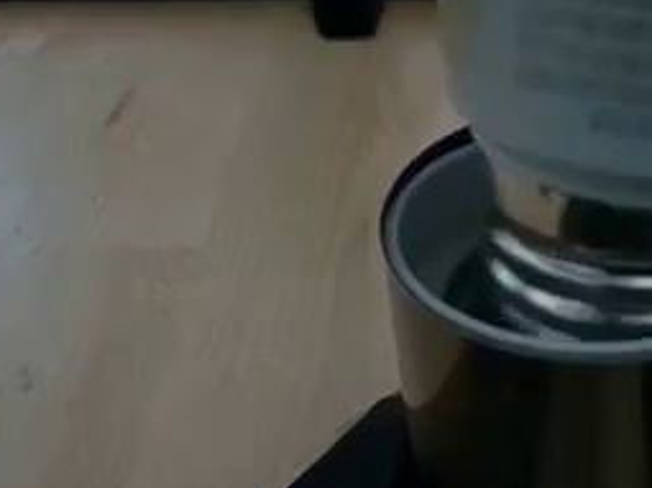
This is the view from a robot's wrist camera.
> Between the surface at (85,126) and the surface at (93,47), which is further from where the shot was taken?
The surface at (93,47).
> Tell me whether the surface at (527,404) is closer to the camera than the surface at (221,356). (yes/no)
Yes.
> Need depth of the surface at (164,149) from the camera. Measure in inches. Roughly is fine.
Roughly 11 inches.
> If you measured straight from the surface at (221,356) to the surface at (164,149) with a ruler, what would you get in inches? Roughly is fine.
Roughly 4 inches.
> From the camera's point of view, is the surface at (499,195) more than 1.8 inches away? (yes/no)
Yes.
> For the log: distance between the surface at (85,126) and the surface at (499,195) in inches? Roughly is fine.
Roughly 9 inches.
